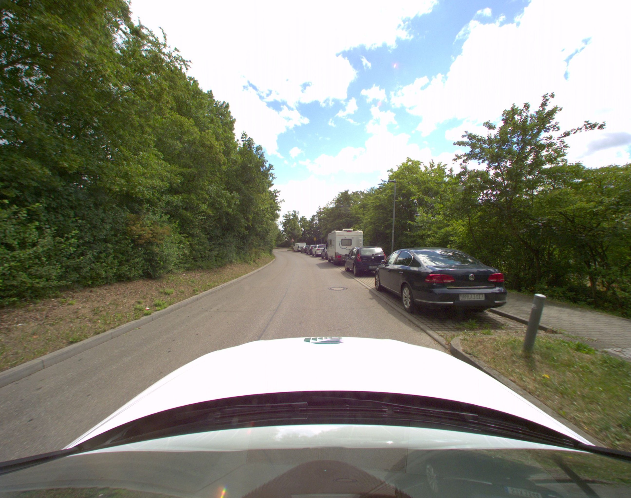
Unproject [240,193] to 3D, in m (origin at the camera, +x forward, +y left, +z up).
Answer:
(12.24, 4.10, 2.79)

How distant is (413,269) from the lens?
523cm

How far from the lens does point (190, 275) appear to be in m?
9.40

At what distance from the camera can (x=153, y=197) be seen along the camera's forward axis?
25.0 ft

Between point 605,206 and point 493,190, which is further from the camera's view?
point 493,190

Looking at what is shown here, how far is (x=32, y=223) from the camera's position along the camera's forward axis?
450cm

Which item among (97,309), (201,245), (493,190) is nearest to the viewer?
(97,309)

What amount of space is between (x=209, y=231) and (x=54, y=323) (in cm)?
800

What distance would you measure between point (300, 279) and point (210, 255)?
478 cm

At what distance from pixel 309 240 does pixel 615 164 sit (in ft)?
241

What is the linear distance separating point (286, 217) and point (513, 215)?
6969cm

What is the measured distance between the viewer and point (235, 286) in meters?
9.64

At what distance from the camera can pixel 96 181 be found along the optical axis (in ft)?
18.1

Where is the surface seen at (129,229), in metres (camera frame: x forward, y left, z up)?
(6.34, 5.12, 0.48)

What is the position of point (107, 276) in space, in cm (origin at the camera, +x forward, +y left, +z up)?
(594, 533, -71)

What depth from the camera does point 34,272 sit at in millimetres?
4458

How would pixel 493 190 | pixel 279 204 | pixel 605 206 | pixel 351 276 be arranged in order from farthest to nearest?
pixel 279 204 → pixel 351 276 → pixel 493 190 → pixel 605 206

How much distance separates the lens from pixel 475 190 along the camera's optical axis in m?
8.44

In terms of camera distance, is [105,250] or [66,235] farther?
[105,250]

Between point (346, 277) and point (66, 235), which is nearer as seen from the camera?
point (66, 235)

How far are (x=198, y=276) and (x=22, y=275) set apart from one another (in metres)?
5.47

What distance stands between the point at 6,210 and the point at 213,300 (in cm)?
435

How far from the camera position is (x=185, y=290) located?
24.3ft
